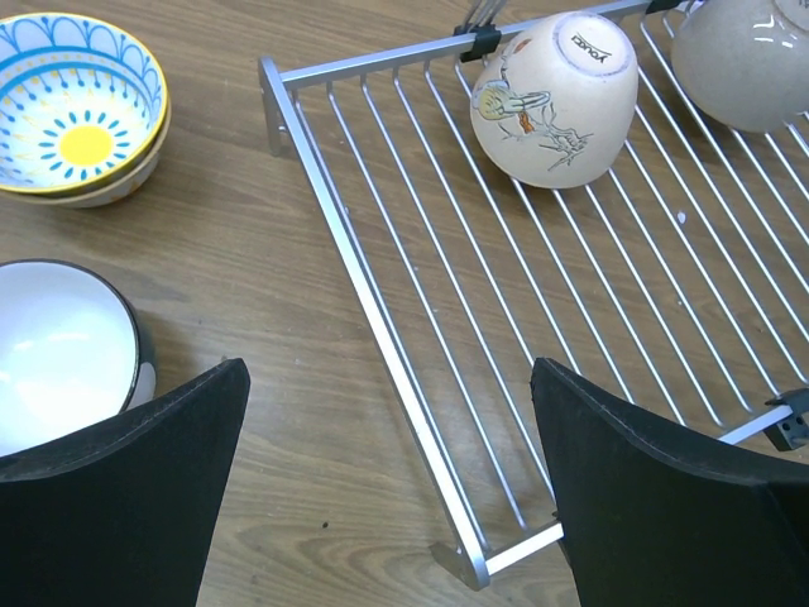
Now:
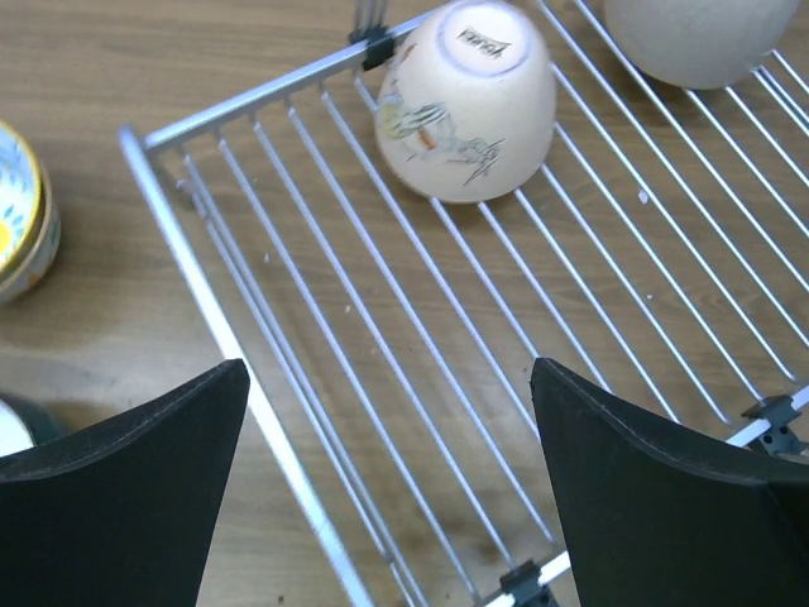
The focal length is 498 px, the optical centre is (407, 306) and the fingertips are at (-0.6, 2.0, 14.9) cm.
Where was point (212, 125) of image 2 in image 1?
[334, 78]
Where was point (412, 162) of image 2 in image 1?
[506, 142]
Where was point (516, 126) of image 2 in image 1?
[605, 124]
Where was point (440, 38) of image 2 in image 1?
[556, 37]
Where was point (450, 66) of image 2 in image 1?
[563, 61]
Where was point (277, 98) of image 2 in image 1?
[390, 65]
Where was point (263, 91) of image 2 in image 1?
[380, 58]
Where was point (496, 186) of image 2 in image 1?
[574, 177]
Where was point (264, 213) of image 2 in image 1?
[367, 174]
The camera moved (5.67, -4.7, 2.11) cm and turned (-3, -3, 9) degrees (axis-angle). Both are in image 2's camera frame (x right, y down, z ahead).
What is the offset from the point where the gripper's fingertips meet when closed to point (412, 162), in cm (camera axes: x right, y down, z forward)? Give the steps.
Match in image 1: (506, 142)
Lens distortion: small
Without the rotation = (506, 142) rotated by (3, 3, -9) degrees = (506, 95)
Parallax in x = 506 − 412 = 94 px
Pixels from centre = 506 − 407 = 99 px
Depth = (focal length × move right − pixels from centre × move ahead) ÷ parallax = (498 × 5.67 − 99 × 2.11) ÷ 94 = (2823.66 − 208.89) ÷ 94 = 2614.77 ÷ 94 = 27.8 cm
Right of the camera = (x − centre x) × depth ÷ focal length = (412 − 407) × 27.8 ÷ 498 = 0.3 cm
Down from the camera = (y − centre y) × depth ÷ focal length = (162 − 306) × 27.8 ÷ 498 = -8.0 cm
From the fingertips = (right, down, depth) − fingertips = (0.3, -8.0, 27.8) − (-0.6, 2.0, 14.9) = (0.9, -10.0, 12.9) cm
Between the fingers? no
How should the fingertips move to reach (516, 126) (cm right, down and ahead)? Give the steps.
Match in image 1: (605, 124)
Lens distortion: small
Without the rotation = (605, 124) rotated by (3, 3, -9) degrees = (606, 57)
Parallax in x = 606 − 516 = 90 px
Pixels from centre = 606 − 407 = 199 px
Depth = (focal length × move right − pixels from centre × move ahead) ÷ parallax = (498 × 5.67 − 199 × 2.11) ÷ 90 = (2823.66 − 419.89) ÷ 90 = 2403.77 ÷ 90 = 26.7 cm
Right of the camera = (x − centre x) × depth ÷ focal length = (516 − 407) × 26.7 ÷ 498 = 5.8 cm
Down from the camera = (y − centre y) × depth ÷ focal length = (126 − 306) × 26.7 ÷ 498 = -9.7 cm
From the fingertips = (right, down, depth) − fingertips = (5.8, -9.7, 26.7) − (-0.6, 2.0, 14.9) = (6.4, -11.7, 11.8) cm
Between the fingers? no
